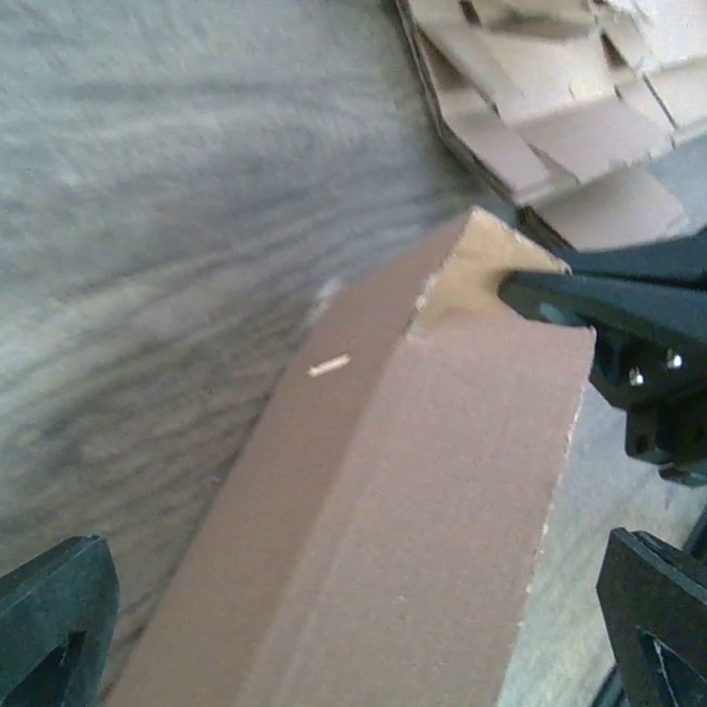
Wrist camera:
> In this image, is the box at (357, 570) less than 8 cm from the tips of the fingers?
yes
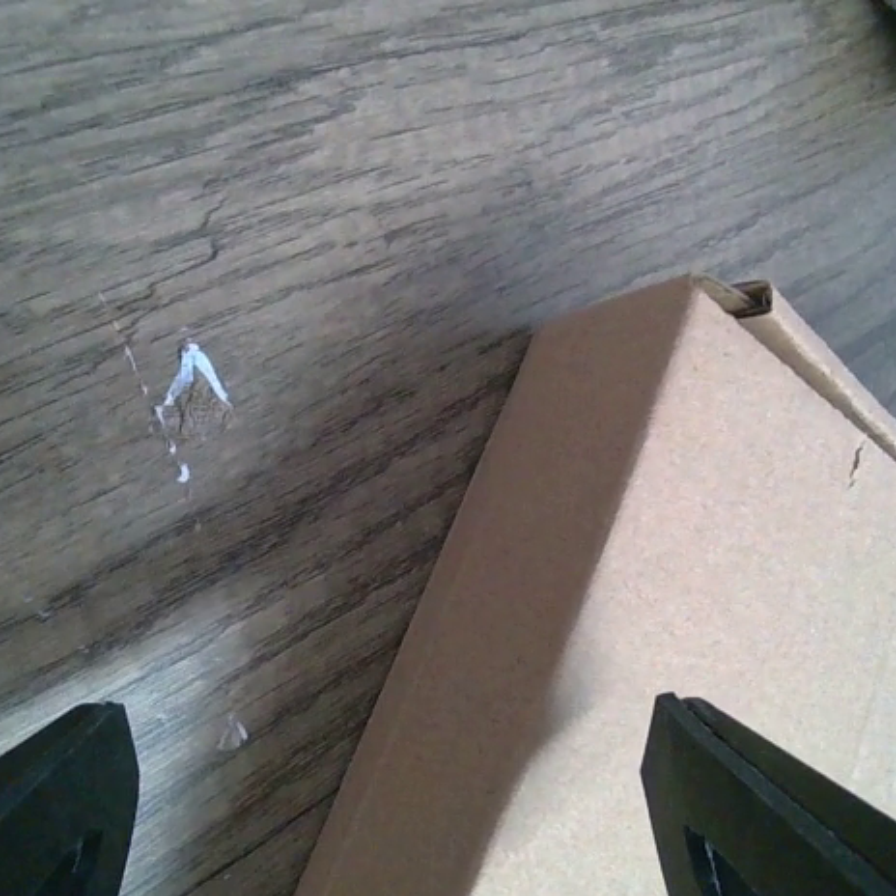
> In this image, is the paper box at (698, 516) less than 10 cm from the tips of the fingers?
yes
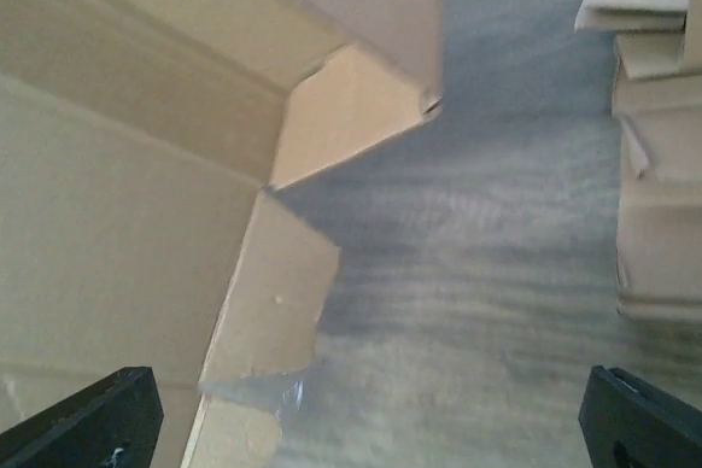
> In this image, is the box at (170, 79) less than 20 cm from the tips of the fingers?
yes
